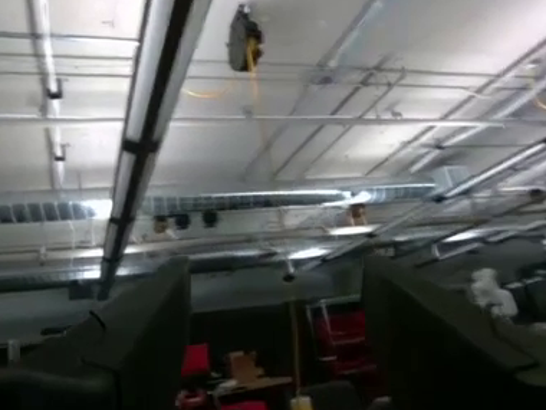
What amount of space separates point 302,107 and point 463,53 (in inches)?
45.32

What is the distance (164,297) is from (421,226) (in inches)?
223.70

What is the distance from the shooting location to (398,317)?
0.288 feet

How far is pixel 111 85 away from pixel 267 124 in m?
1.27

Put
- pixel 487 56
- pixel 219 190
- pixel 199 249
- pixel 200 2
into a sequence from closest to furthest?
pixel 200 2, pixel 487 56, pixel 219 190, pixel 199 249

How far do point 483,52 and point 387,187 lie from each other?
68.70 inches

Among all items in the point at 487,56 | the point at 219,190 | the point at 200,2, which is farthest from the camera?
the point at 219,190

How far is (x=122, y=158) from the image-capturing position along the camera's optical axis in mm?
2343

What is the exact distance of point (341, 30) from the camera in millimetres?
2824

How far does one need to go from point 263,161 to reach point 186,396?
97.11 inches

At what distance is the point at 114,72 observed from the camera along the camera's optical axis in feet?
8.93

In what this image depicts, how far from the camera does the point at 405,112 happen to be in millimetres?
3920

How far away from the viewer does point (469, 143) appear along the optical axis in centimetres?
463.5

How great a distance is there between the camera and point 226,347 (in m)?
4.79

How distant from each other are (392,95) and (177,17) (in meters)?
2.54

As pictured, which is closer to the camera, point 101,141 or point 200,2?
point 200,2

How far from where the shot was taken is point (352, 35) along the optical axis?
2.84 metres

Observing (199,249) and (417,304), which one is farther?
(199,249)

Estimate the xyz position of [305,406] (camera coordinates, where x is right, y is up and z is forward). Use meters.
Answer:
(0.173, -1.115, 2.616)

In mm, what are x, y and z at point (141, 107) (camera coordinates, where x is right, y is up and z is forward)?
(-546, 404, 1874)

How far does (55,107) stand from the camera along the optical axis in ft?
9.54

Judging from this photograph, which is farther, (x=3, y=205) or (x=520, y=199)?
(x=520, y=199)

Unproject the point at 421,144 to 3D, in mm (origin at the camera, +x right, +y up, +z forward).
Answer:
(1391, 572, 4523)
